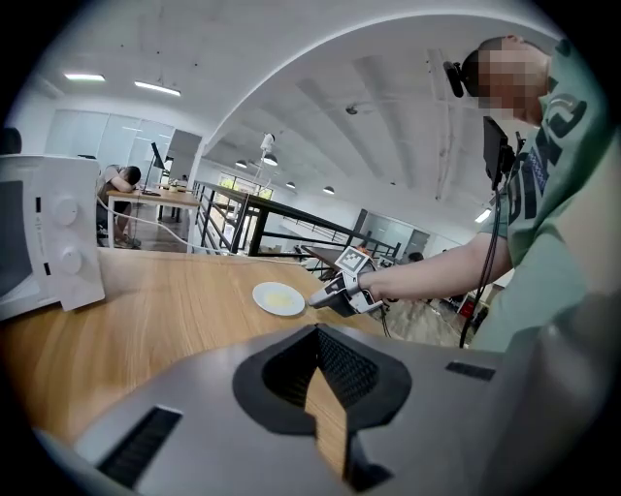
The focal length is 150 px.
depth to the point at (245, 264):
0.53 m
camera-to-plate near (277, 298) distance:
0.40 m
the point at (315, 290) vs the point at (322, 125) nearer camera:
The point at (315, 290)
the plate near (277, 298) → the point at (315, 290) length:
0.19 m
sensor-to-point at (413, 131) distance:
2.24 m
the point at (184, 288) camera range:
0.29 m
